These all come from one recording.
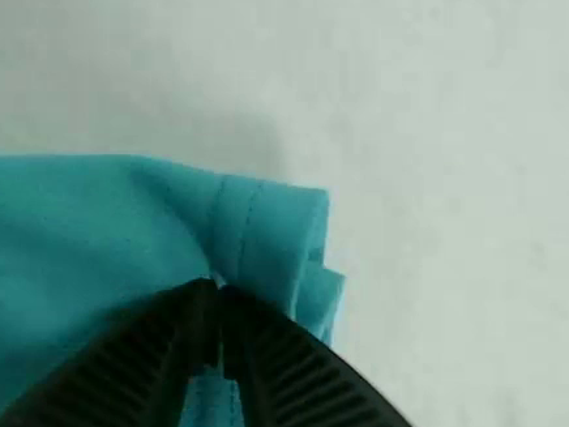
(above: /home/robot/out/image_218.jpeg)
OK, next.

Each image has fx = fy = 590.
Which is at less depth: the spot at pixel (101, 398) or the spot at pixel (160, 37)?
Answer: the spot at pixel (101, 398)
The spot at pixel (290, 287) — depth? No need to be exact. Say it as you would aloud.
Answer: five inches
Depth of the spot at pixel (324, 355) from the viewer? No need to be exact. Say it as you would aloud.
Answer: four inches
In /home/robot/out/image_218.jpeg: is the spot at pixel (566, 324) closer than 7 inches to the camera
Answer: yes
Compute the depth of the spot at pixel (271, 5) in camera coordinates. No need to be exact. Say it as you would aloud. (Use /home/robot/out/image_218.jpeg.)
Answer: five inches
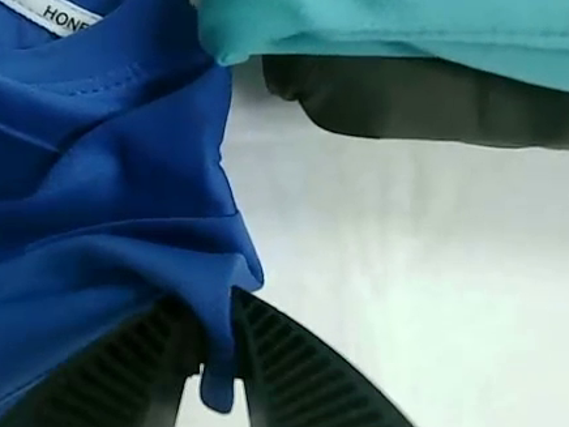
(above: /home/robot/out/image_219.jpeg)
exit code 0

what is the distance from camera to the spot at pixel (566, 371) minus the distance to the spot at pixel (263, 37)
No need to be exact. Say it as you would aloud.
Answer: three inches
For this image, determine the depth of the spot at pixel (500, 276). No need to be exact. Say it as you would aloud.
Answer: seven inches
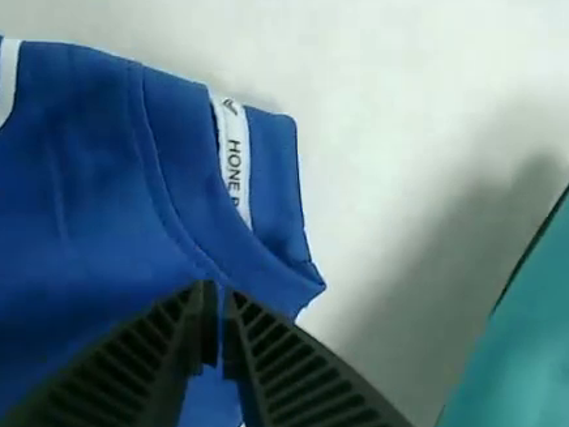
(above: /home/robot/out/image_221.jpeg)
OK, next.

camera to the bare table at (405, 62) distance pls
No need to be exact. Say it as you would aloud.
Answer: seven inches
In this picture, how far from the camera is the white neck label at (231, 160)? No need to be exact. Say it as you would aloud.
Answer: seven inches
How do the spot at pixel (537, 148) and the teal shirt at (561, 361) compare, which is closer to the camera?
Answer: the teal shirt at (561, 361)
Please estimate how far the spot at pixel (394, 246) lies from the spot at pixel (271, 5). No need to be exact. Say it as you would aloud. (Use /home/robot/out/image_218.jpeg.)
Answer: two inches
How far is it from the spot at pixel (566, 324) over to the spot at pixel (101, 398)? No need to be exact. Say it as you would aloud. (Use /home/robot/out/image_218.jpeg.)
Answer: four inches
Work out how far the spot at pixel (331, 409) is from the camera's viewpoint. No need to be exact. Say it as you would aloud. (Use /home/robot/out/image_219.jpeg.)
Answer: four inches
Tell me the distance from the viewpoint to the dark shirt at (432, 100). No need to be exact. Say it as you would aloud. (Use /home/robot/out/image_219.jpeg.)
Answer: five inches
